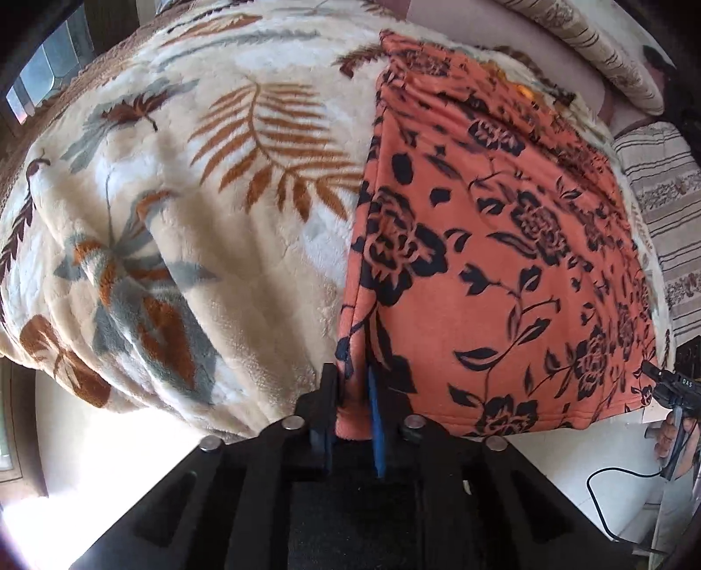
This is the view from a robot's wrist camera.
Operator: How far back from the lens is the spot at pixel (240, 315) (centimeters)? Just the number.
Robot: 11.2
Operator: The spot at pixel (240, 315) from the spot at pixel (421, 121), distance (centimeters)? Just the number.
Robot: 20.4
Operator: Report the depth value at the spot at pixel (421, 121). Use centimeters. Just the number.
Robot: 18.3
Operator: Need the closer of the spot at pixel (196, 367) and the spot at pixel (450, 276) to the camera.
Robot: spot at pixel (196, 367)
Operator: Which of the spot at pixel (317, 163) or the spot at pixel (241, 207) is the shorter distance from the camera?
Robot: spot at pixel (241, 207)
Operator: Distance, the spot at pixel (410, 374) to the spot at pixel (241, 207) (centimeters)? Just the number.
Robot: 12.3
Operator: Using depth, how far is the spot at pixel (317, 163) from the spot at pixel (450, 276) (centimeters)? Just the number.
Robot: 10.5
